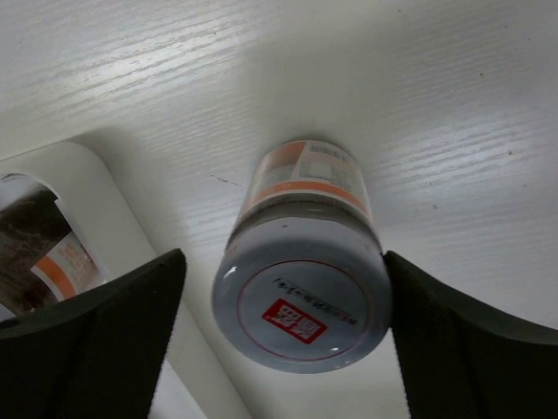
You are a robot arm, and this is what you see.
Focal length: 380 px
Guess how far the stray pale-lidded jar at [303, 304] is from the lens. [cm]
Maybe 11.5 cm.
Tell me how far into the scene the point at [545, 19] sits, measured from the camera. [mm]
That's 156 mm.
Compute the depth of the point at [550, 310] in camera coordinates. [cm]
Around 22.9 cm.
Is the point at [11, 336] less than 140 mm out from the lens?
yes
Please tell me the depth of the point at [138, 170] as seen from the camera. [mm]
About 210 mm from the camera.
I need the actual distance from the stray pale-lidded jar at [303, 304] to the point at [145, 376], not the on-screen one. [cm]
About 5.3 cm, straight-line.
